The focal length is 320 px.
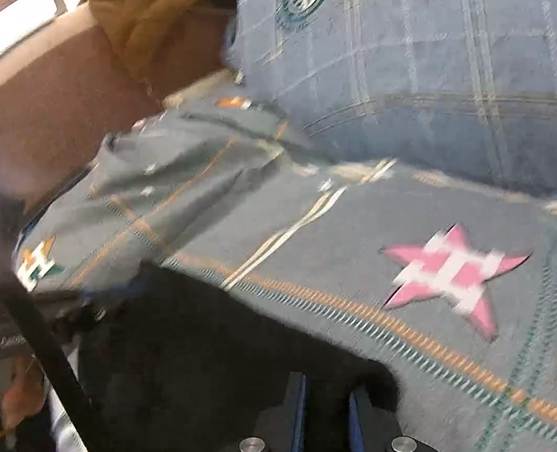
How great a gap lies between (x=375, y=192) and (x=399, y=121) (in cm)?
10.5

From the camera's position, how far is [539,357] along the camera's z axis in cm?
9.7

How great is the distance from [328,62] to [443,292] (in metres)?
0.326

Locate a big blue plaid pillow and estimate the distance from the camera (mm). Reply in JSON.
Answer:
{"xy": [526, 63], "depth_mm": 193}

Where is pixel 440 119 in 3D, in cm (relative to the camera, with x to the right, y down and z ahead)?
(15.4, -11.5, 28.1)

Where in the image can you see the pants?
(214, 349)

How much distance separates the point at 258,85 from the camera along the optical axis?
1.588 feet

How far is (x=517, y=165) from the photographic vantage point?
0.768 ft

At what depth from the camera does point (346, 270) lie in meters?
0.196

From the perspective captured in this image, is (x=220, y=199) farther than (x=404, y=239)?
Yes

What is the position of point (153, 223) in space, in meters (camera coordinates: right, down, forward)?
(-0.145, -0.008, 0.353)

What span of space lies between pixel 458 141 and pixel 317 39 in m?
0.228

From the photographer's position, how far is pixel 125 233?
1.156 feet

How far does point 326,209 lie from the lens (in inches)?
10.86

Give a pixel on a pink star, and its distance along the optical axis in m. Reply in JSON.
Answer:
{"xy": [453, 281], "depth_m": 0.156}

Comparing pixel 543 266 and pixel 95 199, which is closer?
pixel 543 266

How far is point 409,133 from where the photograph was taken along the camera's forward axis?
0.315 m

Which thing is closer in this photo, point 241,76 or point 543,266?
point 543,266

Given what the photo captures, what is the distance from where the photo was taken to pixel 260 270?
22.7cm

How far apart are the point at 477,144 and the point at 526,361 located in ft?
0.748
